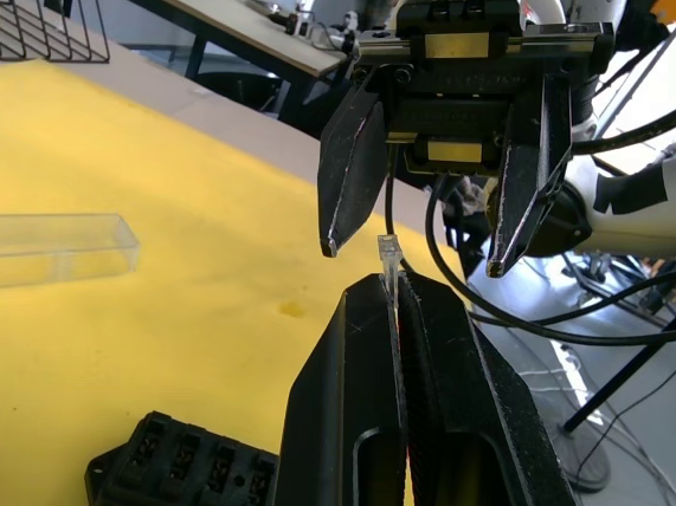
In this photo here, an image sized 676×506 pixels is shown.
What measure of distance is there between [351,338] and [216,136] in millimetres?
522

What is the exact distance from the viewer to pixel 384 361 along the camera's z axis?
6.6cm

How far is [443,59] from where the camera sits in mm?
152

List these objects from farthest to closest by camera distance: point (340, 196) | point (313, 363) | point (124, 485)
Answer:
1. point (124, 485)
2. point (340, 196)
3. point (313, 363)

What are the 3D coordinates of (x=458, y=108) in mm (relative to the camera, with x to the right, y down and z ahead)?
(41, -49, 156)

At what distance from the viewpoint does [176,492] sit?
0.169m

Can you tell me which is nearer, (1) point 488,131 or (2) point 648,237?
(1) point 488,131

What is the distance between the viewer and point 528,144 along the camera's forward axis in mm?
123

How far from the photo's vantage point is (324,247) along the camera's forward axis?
0.410 ft

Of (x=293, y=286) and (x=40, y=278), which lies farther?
(x=293, y=286)

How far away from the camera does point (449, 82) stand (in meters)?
0.154

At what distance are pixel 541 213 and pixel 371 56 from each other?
0.083 metres

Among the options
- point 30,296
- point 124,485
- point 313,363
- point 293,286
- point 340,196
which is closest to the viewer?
point 313,363

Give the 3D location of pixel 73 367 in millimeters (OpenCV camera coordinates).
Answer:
(-128, 55, 226)

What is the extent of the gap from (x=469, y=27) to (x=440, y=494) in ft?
0.433

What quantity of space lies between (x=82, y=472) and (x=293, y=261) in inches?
8.48

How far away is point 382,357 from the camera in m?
0.067

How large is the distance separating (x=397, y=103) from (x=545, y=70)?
1.95 inches

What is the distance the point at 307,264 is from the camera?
0.382 metres

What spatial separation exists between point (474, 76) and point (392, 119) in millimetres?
32

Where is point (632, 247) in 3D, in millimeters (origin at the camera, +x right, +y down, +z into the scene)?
(195, -4, 301)

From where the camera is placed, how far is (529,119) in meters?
0.128

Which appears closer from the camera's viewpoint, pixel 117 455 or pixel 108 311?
pixel 117 455
